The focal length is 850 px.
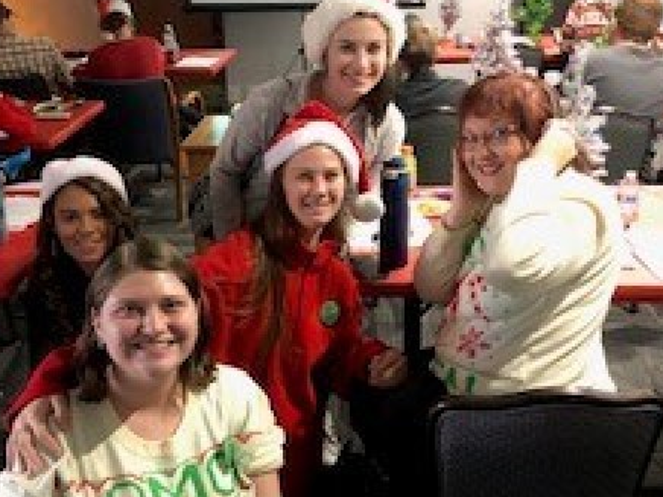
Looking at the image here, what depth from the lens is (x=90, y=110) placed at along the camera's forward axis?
3848mm

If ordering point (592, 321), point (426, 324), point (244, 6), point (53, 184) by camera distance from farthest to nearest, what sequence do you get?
point (244, 6), point (426, 324), point (53, 184), point (592, 321)

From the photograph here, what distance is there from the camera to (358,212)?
2.03 m

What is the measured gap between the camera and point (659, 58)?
3.68 metres

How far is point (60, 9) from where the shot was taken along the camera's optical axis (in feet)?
21.8

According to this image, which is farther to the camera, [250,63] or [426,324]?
[250,63]

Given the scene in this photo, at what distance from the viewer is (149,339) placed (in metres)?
1.31

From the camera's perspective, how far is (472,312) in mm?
1790

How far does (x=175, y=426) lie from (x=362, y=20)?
4.20 feet

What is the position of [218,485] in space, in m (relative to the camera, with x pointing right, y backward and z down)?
(-0.19, -1.40, 0.39)

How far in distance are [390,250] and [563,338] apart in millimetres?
579

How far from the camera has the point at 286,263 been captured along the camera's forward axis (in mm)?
1849

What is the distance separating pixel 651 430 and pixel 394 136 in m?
1.19

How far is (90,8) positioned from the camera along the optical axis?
6618mm

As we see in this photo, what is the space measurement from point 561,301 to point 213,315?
693mm

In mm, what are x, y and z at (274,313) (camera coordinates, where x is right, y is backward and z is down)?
(-123, -1829, 141)

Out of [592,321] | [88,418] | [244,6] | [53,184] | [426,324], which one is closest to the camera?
[88,418]

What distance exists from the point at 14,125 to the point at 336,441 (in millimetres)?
1846

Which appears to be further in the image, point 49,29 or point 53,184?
point 49,29

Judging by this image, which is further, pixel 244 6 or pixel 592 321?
pixel 244 6

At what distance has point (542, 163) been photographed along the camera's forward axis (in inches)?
66.1

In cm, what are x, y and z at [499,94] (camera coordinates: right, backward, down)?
(36, -183, -33)

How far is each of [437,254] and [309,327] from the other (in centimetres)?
33
